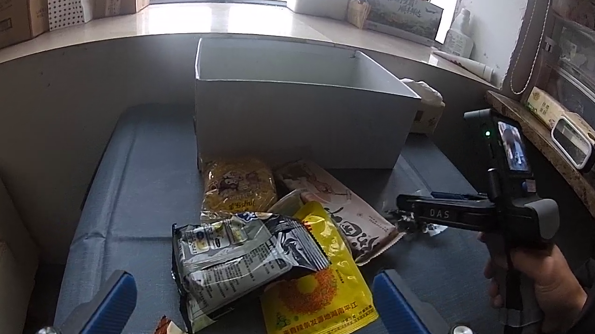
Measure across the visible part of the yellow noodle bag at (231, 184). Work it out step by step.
Physical size ~ 7.6 cm
Edges: (204, 186), (274, 183)
Apparent size = sqrt((274 - 204)**2 + (186 - 183)**2) = 70 px
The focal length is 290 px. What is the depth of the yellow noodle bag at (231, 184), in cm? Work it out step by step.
Depth = focal length * physical size / apparent size = 290 * 7.6 / 70 = 31.5 cm
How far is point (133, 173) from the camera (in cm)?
33.8
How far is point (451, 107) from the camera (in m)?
0.57
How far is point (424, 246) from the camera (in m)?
0.29
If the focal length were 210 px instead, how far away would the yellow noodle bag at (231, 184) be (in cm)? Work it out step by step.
Depth = focal length * physical size / apparent size = 210 * 7.6 / 70 = 22.8 cm
